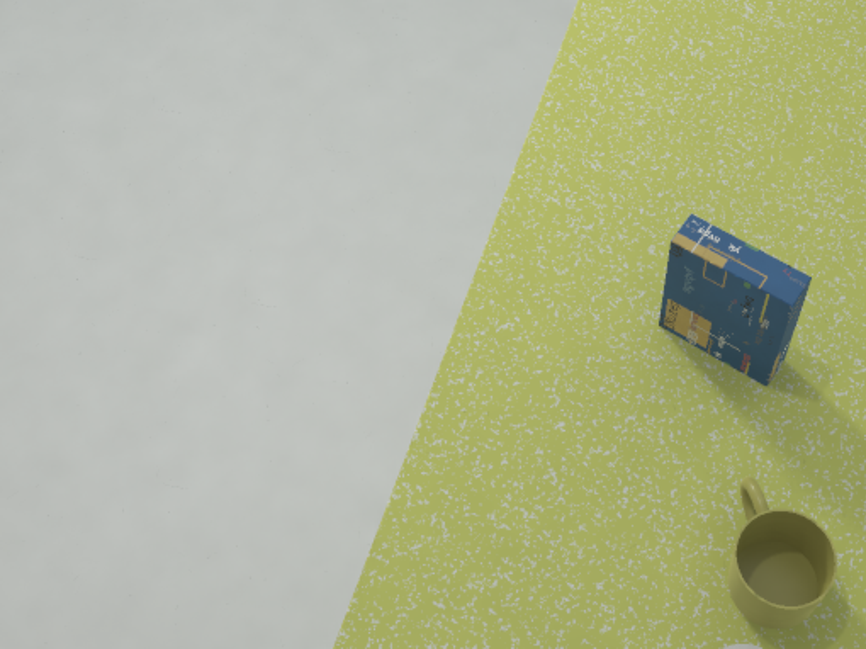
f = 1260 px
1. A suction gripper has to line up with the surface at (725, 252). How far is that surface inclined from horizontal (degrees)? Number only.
0
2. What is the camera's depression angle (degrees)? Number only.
61
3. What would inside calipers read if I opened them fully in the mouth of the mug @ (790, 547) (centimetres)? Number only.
7
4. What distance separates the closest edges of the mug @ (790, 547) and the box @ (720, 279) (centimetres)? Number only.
10
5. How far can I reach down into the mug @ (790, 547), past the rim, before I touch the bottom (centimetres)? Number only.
6
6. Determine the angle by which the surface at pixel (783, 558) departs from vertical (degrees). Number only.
90
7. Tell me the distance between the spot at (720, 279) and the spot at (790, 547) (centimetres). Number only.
21
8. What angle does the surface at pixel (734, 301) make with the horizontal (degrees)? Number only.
90
